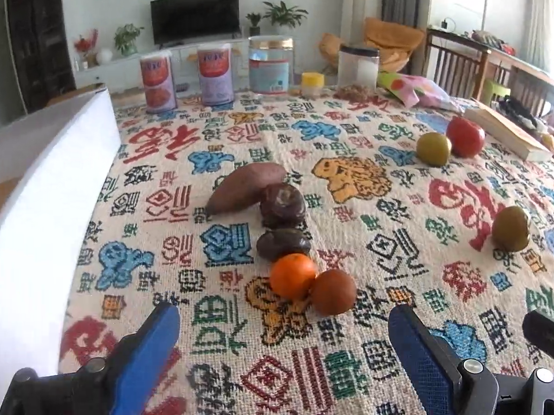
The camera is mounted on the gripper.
> If the brownish round fruit at x=332, y=289 were pushed directly away from the sweet potato at x=243, y=187, would it move to the left or right in the image?
Right.
> Packing a shelf left to right in the order shown in the photo, does the brownish round fruit at x=332, y=289 go in after or before the sweet potato at x=243, y=187?
After.
